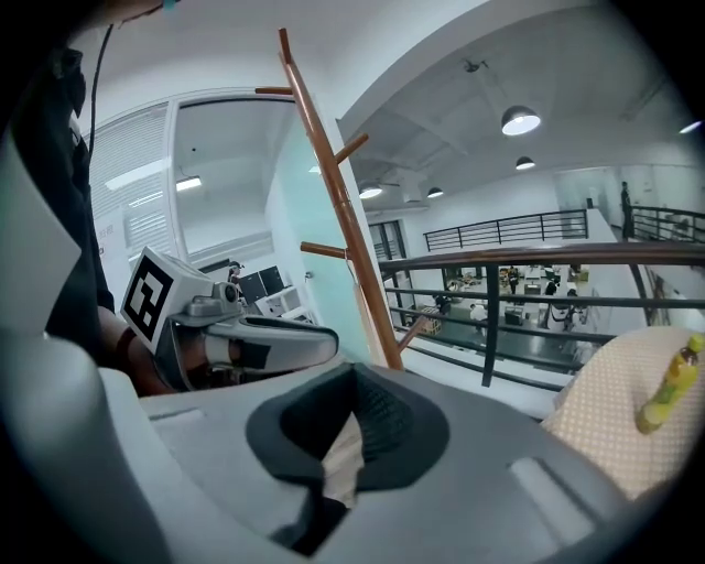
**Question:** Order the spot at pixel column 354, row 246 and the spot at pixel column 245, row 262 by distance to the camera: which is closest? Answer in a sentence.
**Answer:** The spot at pixel column 354, row 246 is nearer the lens.

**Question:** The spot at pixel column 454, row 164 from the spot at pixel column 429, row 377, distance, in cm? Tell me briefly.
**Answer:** Roughly 655.3cm.

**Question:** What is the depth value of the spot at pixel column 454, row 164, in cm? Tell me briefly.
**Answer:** Somewhere near 456.6cm.

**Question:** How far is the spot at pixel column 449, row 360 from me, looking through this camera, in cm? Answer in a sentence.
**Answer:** The spot at pixel column 449, row 360 sits about 106.9cm away.

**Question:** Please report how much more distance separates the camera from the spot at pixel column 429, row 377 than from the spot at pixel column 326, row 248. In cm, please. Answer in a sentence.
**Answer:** Depth difference is 87.8cm.

